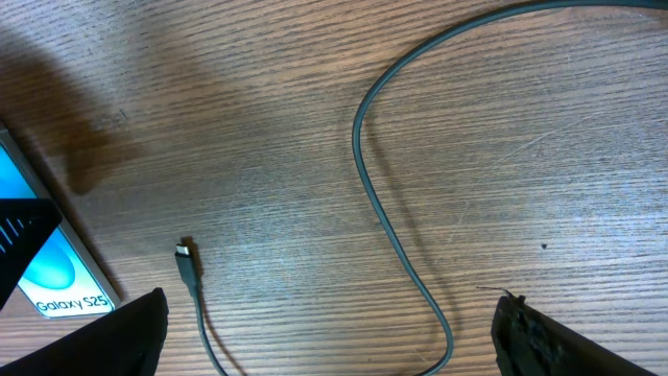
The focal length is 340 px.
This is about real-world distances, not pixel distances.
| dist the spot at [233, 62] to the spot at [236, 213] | 8.4 cm |
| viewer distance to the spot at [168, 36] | 15.9 cm |
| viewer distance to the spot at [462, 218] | 18.2 cm |
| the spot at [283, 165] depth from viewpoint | 18.1 cm |
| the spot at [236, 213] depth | 19.8 cm |
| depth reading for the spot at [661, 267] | 18.0 cm |
